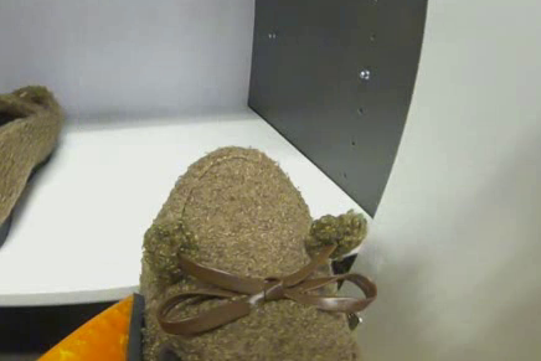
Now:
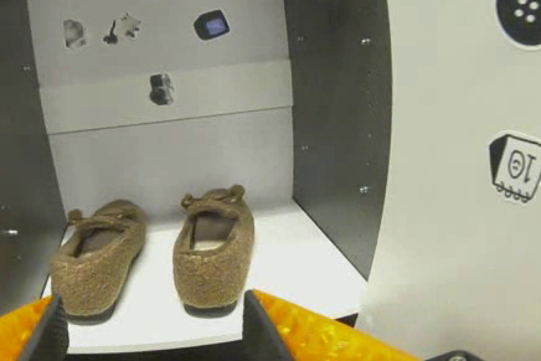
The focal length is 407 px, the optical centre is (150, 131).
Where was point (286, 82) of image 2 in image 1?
out of view
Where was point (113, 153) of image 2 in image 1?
[26, 31]
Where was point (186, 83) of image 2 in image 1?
out of view
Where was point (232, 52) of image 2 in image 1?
out of view
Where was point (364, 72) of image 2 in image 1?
out of view
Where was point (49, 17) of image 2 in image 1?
out of view
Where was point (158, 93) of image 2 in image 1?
out of view
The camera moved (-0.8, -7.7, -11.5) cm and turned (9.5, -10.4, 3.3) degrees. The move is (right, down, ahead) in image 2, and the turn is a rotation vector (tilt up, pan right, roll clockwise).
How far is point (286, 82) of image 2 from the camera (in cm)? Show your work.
Match in image 1: out of view, so can't triangulate
Depth ≈ 52.1 cm
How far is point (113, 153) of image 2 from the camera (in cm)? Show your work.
Match in image 1: (26, 31)
Lens distortion: too large to triangulate
Depth ≈ 53.9 cm
